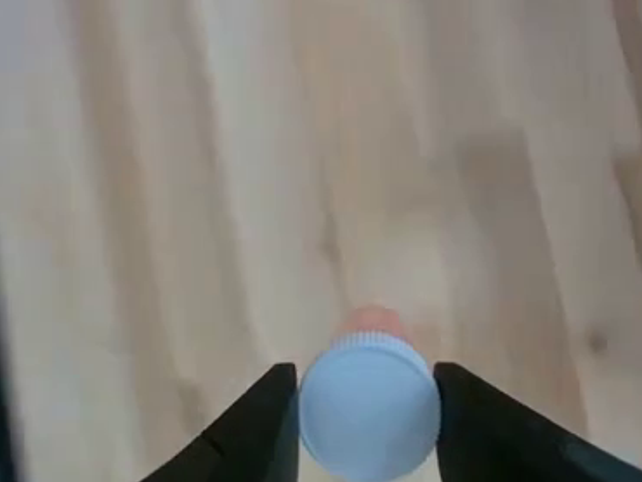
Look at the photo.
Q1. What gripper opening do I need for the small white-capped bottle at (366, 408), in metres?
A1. 0.026 m

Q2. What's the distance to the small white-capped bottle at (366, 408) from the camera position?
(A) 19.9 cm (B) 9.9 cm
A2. (B) 9.9 cm

